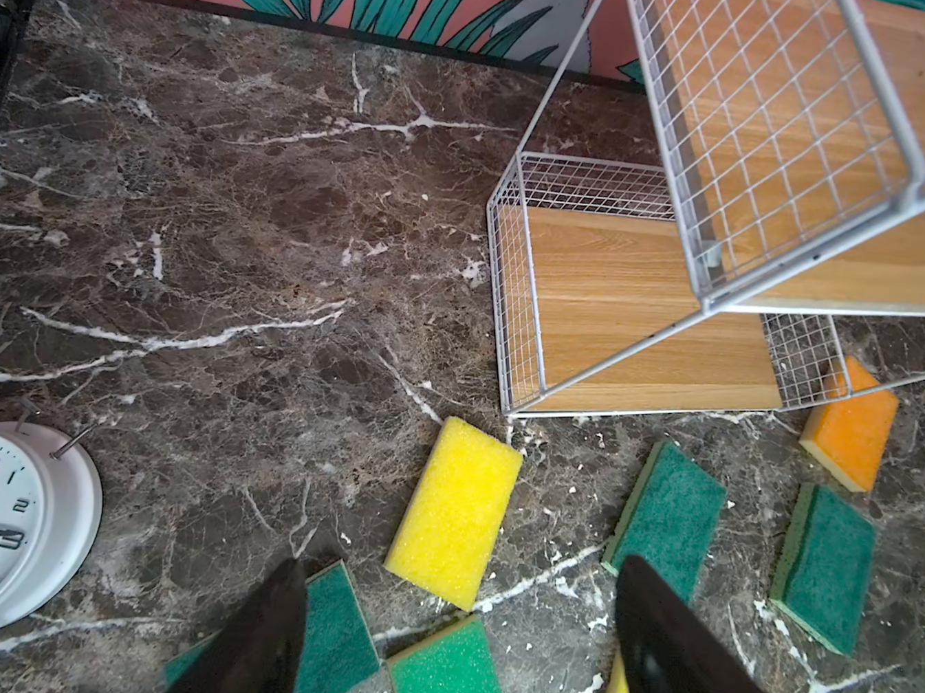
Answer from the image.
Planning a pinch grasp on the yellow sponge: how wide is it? 7.1 centimeters
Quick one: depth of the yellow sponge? 35.2 centimeters
